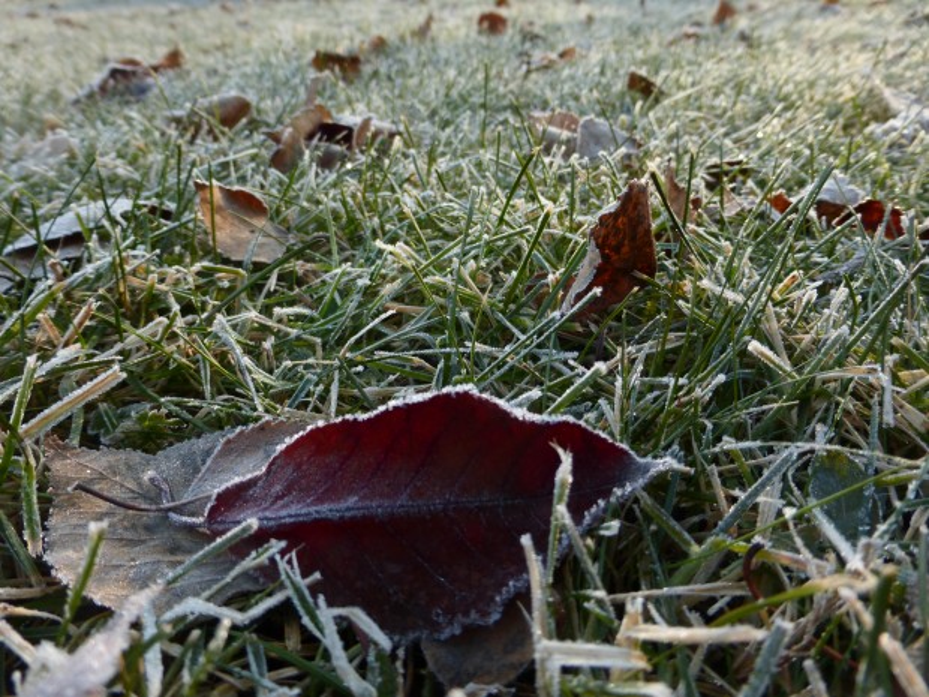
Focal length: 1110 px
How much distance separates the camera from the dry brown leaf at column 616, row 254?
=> 31.2cm
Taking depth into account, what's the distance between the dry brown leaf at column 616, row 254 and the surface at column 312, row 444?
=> 11.1cm
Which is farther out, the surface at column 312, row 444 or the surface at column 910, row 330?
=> The surface at column 910, row 330
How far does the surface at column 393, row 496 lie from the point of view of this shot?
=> 24.1cm
